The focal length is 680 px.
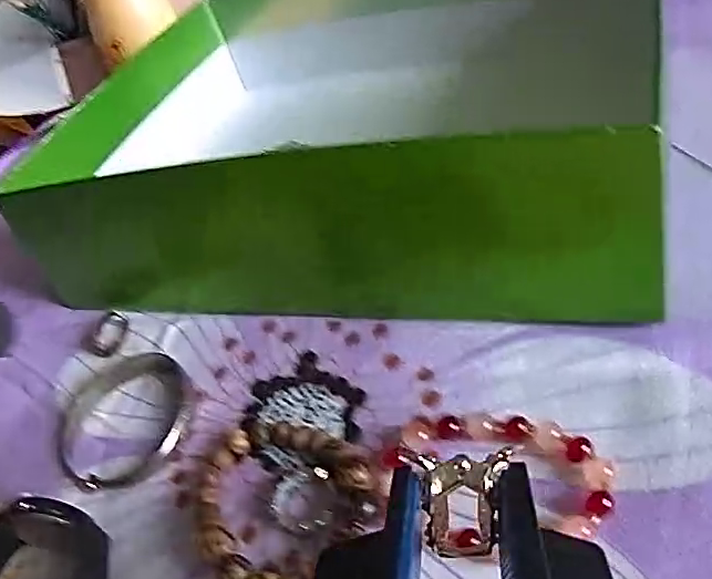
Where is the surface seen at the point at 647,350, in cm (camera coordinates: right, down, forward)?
(9.0, 1.9, 19.9)

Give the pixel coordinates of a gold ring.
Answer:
[458,507]

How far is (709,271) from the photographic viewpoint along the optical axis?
212 millimetres

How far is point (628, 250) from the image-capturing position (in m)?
0.186

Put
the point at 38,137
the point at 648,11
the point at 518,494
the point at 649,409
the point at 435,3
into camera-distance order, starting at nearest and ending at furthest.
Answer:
the point at 518,494
the point at 649,409
the point at 648,11
the point at 435,3
the point at 38,137

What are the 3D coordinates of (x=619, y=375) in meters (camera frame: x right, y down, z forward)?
(0.080, 0.026, 0.195)

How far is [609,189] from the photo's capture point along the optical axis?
0.567 ft

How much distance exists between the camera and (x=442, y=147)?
0.598 ft

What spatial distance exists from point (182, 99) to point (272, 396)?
233mm

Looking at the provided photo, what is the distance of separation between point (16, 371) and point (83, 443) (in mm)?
79

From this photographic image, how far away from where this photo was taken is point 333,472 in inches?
7.90

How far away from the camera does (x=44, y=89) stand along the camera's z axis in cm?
50.4

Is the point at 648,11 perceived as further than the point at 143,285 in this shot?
Yes

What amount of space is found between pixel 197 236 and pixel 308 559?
0.122m

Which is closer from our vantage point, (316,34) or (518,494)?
(518,494)

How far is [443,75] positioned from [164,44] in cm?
16.6

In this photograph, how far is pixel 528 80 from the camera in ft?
1.115

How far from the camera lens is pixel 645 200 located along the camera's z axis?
171mm
